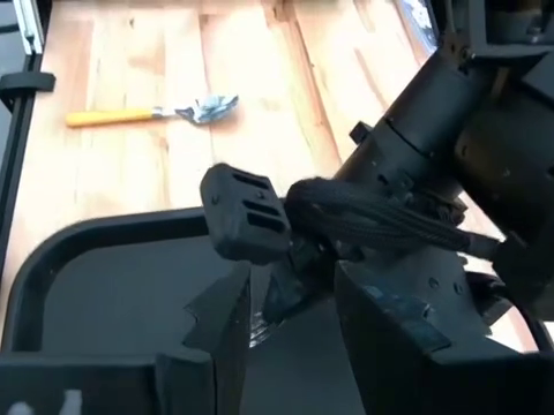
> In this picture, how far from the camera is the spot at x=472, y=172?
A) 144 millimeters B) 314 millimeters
A
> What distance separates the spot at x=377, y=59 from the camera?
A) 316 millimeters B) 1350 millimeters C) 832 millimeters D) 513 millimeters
D
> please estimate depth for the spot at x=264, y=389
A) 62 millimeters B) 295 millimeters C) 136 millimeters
B
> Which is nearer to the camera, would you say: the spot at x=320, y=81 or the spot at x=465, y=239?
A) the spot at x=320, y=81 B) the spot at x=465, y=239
B
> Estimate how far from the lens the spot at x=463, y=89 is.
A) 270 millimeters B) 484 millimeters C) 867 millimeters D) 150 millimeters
D
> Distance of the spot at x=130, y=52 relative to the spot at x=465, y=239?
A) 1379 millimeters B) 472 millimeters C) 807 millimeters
B
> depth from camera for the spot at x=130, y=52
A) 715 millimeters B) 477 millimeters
B
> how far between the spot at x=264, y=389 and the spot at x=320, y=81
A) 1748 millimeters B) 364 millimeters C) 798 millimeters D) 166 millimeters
B
